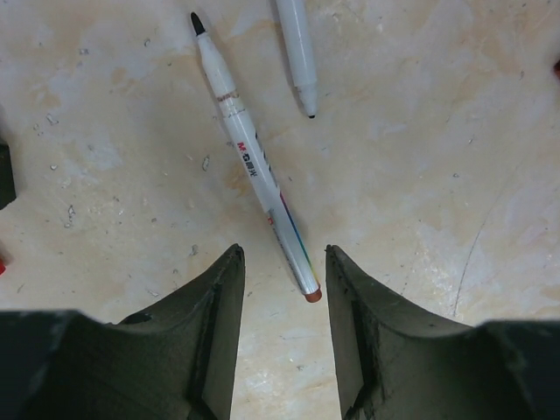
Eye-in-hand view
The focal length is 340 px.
the black-tipped pen at (199,28) side relative to gripper (left/right) = Left.
remaining stroke from fingertips to the black-tipped pen at (199,28) = 1.7 inches.
